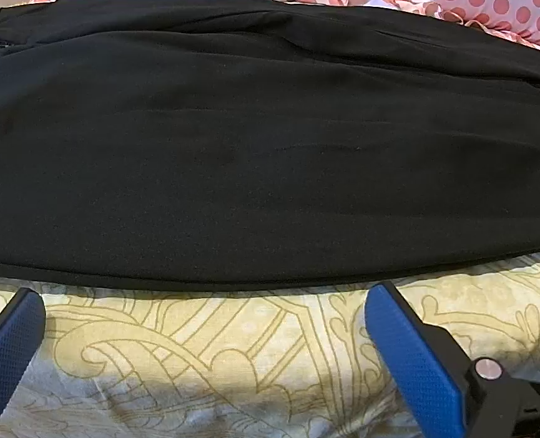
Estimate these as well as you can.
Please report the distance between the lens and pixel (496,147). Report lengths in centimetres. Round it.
about 17 centimetres
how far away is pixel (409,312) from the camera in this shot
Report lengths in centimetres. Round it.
about 10 centimetres
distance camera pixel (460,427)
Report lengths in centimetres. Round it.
about 6 centimetres
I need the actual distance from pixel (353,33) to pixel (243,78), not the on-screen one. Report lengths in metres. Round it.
about 0.10 metres
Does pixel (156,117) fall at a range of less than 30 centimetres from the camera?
yep
